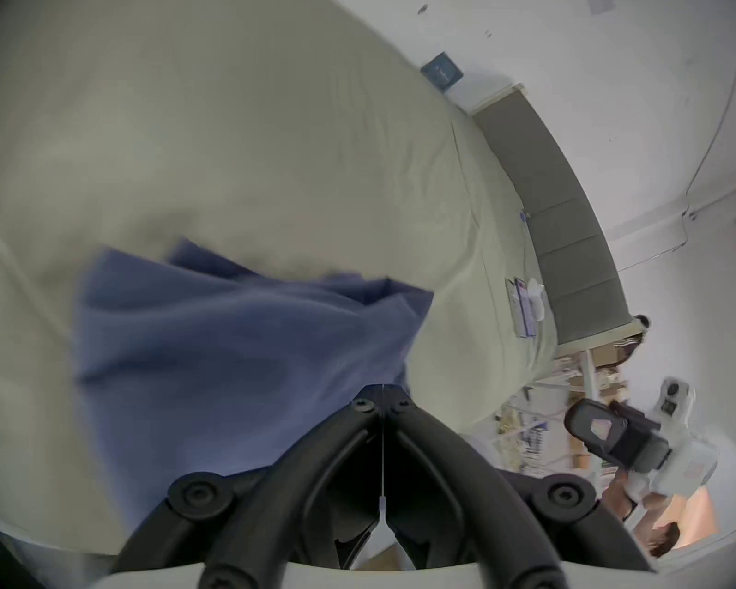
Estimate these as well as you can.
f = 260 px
Estimate the camera's range to the surface at (x=310, y=258). [m] Round it. Digits only.
Answer: 0.24
Which one is closer to the lens, the surface at (x=261, y=154) or the surface at (x=581, y=239), in this image?
Answer: surface at (x=261, y=154)
What is the distance between the surface at (x=260, y=230) and the surface at (x=261, y=154), measured point to point (m)? Round it. Digits only.
Answer: 0.09
Depth-wise, the surface at (x=321, y=206) or the surface at (x=512, y=215): which comes first?
Answer: surface at (x=321, y=206)
At what distance from the camera does the surface at (x=426, y=392) appear (m)? Round it. Digits only.
Answer: 0.29
What's the range from the camera to the surface at (x=260, y=230) (m)? Round it. Digits only.
Answer: 0.22
